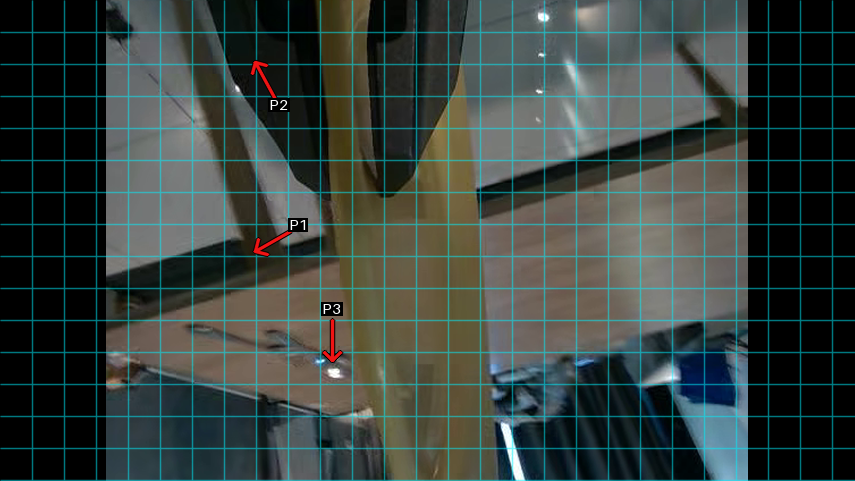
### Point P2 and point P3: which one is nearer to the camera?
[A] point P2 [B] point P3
A

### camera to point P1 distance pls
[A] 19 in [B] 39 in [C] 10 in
A

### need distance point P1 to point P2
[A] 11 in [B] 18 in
B

